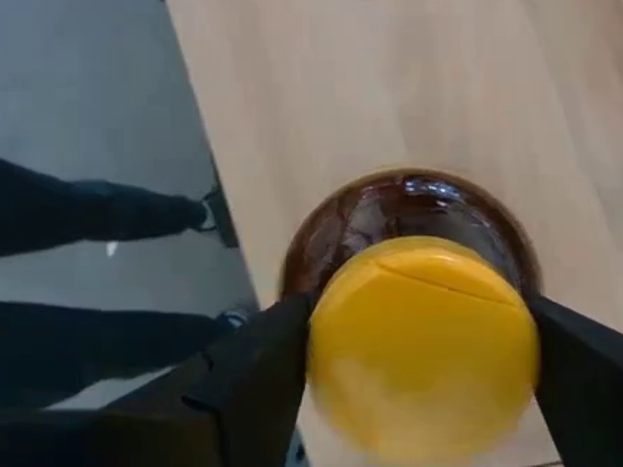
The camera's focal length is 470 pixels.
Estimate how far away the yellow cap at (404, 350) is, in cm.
9.1
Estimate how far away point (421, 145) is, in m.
0.247
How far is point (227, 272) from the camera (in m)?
1.370
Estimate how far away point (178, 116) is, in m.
1.455
